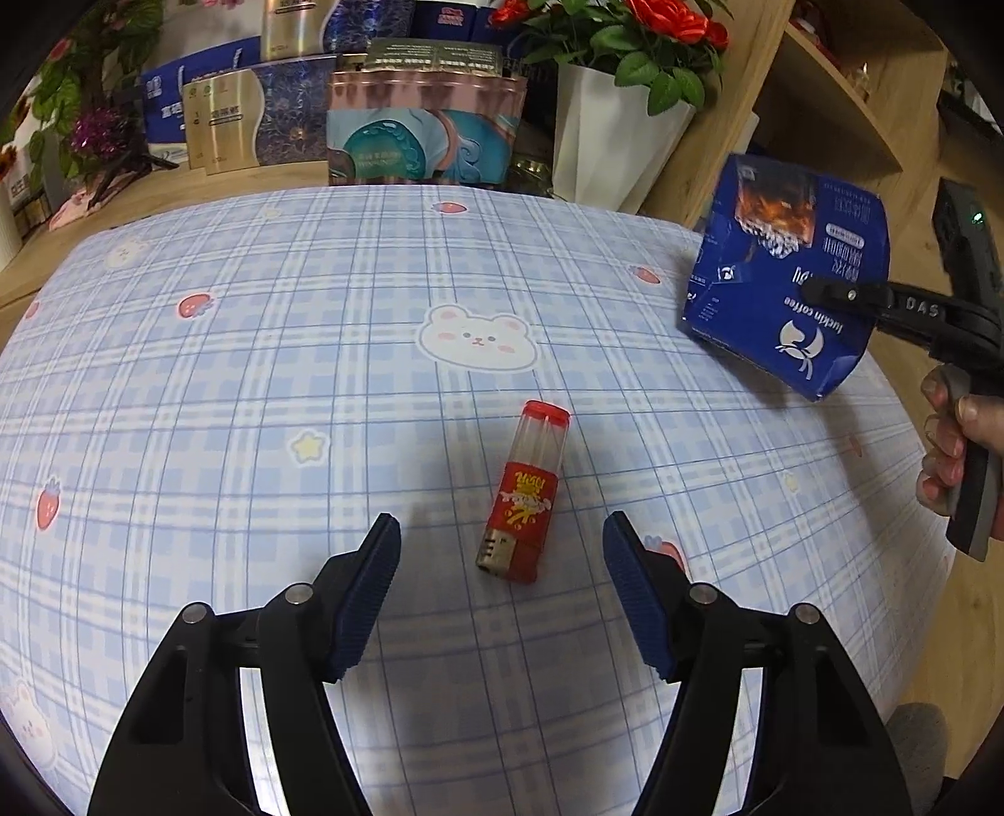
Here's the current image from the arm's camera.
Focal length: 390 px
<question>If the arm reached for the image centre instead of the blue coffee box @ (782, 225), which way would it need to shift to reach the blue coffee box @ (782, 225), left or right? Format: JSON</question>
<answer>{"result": "right"}</answer>
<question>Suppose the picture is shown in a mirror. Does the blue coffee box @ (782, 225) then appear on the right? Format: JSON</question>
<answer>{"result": "no"}</answer>
